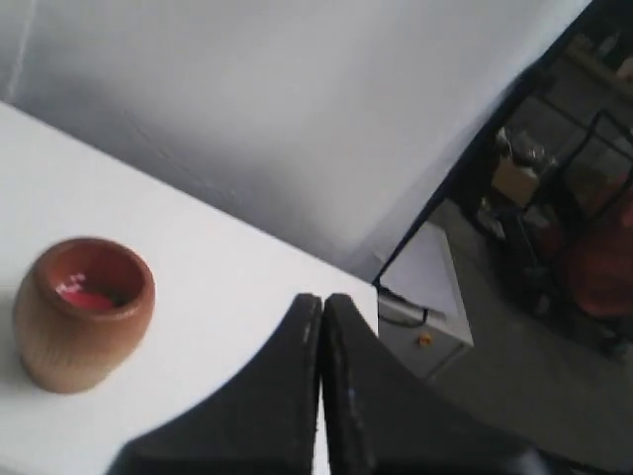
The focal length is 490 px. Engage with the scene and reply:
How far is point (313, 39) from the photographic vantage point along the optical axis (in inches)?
25.68

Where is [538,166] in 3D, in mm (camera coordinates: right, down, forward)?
(1444, -333, 3180)

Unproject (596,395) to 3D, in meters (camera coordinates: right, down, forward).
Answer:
(1.328, 0.836, 2.322)

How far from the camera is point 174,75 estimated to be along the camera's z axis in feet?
2.262

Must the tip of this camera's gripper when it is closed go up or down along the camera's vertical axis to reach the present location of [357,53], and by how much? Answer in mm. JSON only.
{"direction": "up", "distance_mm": 256}

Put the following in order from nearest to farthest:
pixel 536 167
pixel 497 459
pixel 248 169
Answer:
pixel 497 459 → pixel 248 169 → pixel 536 167

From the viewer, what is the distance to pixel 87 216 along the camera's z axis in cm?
58.0

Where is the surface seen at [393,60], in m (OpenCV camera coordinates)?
(0.105, -0.213, 0.664)

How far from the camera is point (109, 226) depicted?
587 millimetres

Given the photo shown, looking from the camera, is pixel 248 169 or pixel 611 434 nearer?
pixel 248 169

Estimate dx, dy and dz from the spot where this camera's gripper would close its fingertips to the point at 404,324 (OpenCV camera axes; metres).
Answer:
(0.189, 0.195, 0.933)

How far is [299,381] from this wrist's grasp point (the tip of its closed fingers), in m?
0.045

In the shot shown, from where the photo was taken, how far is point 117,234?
58.5 cm

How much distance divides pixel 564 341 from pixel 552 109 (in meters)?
1.495

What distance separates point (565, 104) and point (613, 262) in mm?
1335

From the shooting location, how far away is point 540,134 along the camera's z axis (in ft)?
10.847

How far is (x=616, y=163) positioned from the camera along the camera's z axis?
292.9cm

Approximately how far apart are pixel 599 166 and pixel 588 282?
3.446 ft

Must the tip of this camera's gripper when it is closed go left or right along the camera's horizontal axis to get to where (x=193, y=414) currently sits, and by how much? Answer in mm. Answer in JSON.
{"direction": "left", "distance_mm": 18}

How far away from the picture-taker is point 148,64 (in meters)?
0.682

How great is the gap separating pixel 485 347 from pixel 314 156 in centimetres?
169.6

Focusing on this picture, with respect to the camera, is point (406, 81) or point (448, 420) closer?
point (448, 420)

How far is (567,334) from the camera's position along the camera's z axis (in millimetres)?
2599

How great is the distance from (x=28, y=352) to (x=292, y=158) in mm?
458

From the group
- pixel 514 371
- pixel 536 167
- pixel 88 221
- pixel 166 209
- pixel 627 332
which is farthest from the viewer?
pixel 536 167

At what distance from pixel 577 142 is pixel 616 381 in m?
1.507

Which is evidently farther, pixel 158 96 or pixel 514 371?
pixel 514 371
